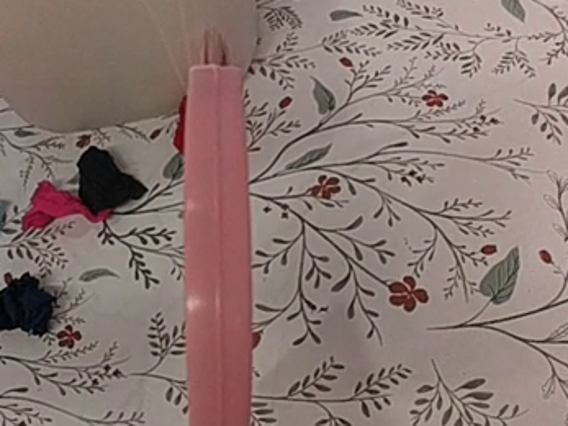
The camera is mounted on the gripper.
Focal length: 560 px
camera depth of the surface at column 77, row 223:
320 millimetres
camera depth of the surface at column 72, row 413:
259 millimetres
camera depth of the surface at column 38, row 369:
274 millimetres
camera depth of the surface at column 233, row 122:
87 millimetres
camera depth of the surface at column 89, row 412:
259 millimetres
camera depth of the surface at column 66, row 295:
296 millimetres
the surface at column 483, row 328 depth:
253 millimetres
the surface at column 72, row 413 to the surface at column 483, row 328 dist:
209 millimetres
